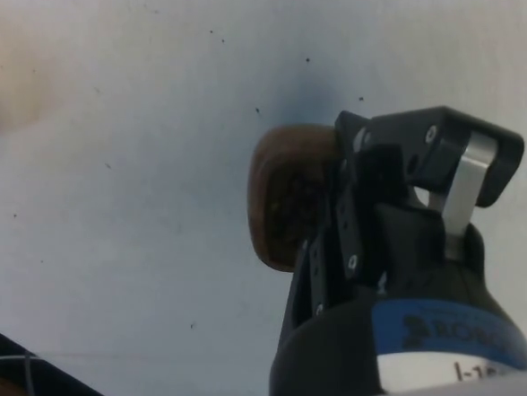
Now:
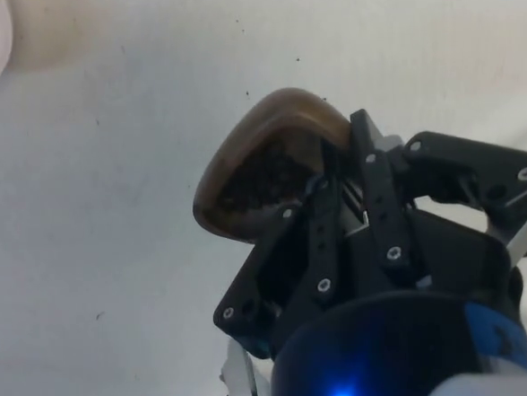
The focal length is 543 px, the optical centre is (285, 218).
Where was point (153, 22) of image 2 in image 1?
[114, 56]
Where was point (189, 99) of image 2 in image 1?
[191, 128]
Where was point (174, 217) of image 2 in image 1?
[226, 242]
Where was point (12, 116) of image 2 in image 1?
[25, 172]
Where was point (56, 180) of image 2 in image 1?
[95, 221]
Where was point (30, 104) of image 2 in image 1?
[35, 159]
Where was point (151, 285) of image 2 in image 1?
[230, 300]
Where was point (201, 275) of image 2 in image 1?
[278, 289]
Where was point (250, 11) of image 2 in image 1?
[221, 16]
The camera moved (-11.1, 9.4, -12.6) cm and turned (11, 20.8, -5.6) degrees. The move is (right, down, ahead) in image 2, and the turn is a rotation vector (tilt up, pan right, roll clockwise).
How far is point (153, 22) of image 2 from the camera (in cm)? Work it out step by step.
In image 1: (114, 56)
Lens distortion: small
Corrected for the turn = (114, 56) rotated by (-11, -20.8, 5.6) degrees = (-112, 116)
Shift in x = -112 - 153 = -265 px
Pixels from centre = -112 - 285 = -397 px
Depth = (focal length × move right - pixels from centre × move ahead) / shift = (543 × (-11.1) - (-397) × (-12.6)) / (-265) = (-6027.3 - 5002.2) / (-265) = -11029.5 / (-265) = 41.6 cm
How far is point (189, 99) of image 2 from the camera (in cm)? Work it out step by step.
In image 1: (191, 128)
Lens distortion: small
Corrected for the turn = (191, 128) rotated by (-11, -20.8, 5.6) degrees = (-27, 209)
Shift in x = -27 - 189 = -216 px
Pixels from centre = -27 - 285 = -312 px
Depth = (focal length × move right - pixels from centre × move ahead) / shift = (543 × (-11.1) - (-312) × (-12.6)) / (-216) = (-6027.3 - 3931.2) / (-216) = -9958.5 / (-216) = 46.1 cm
